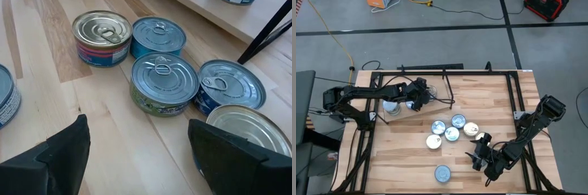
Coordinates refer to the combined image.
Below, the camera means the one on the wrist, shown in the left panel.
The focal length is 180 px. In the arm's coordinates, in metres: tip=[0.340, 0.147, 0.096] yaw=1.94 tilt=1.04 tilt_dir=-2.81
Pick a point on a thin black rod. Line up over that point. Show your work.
Thin black rod: at (275, 24)
Going straight down, the gripper lands at: (130, 173)
Error right in the image ~ 0.193 m
Error up in the image ~ 0.171 m
Image right, in the arm's axes = (cos(yaw), sin(yaw)) = (cos(1.94), sin(1.94)) = (-0.361, 0.933)
Image up, in the arm's axes = (-sin(yaw), cos(yaw)) = (-0.933, -0.361)
Move = error right * image right + error up * image up = 0.193 * (-0.361, 0.933) + 0.171 * (-0.933, -0.361) = (-0.229, 0.118) m
Target = tip + move = (0.340, 0.147) + (-0.229, 0.118) = (0.111, 0.265) m
Length of the move = sqrt((-0.229)**2 + 0.118**2) = 0.258 m
Lined up before the move (within 0.02 m)? 0.258 >= 0.02, so no
